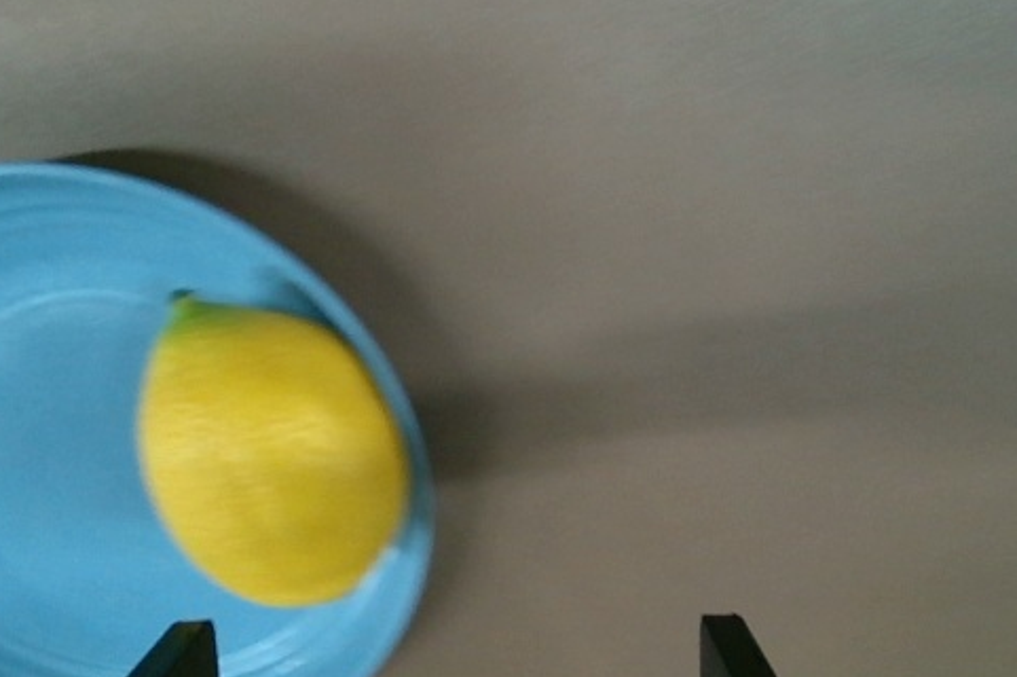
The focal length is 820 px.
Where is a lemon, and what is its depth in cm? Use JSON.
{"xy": [273, 464], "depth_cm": 20.4}
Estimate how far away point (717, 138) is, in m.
0.225
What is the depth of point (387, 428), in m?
0.218
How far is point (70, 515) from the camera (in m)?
0.260
